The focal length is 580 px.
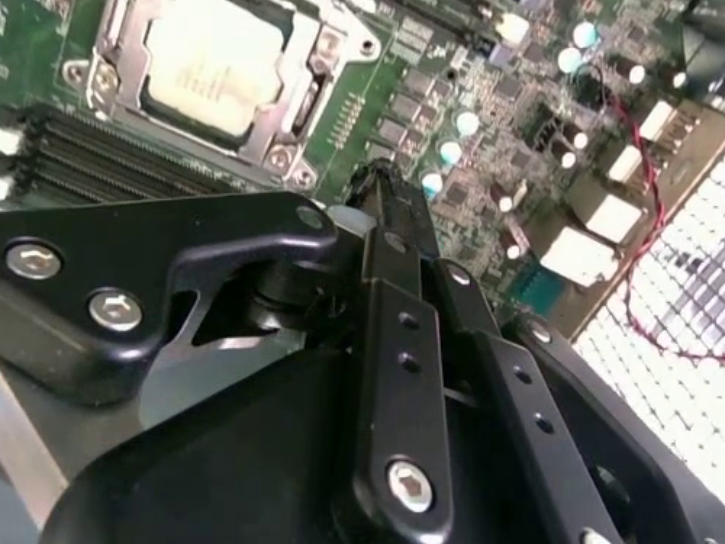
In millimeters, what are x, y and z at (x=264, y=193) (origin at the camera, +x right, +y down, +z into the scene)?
(-20, -16, 114)

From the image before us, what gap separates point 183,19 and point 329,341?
0.475 ft

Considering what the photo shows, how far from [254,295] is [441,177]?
5.13 inches

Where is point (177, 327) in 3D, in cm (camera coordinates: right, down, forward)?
(-3.1, 0.9, 9.6)

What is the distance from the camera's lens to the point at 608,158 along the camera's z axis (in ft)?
0.716

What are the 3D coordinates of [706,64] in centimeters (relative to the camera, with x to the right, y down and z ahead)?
(12.4, -7.5, 20.4)

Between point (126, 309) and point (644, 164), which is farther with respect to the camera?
point (644, 164)

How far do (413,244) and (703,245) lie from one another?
0.194m

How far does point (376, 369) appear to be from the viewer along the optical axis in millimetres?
81

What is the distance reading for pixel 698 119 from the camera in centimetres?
20.2

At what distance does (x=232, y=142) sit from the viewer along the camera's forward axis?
0.715 feet

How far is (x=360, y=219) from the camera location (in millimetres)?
136

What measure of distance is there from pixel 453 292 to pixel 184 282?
0.055m

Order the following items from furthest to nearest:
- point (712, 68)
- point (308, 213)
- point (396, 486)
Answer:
point (712, 68) > point (308, 213) > point (396, 486)

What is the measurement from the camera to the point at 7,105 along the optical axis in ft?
0.661

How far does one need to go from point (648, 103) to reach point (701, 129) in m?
0.020

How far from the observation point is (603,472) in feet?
0.328

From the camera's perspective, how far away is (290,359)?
88 mm

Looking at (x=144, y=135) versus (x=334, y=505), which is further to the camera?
(x=144, y=135)

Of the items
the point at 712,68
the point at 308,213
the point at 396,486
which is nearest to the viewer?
the point at 396,486

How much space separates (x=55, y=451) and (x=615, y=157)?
0.206 m

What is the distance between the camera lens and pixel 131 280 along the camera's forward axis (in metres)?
0.079
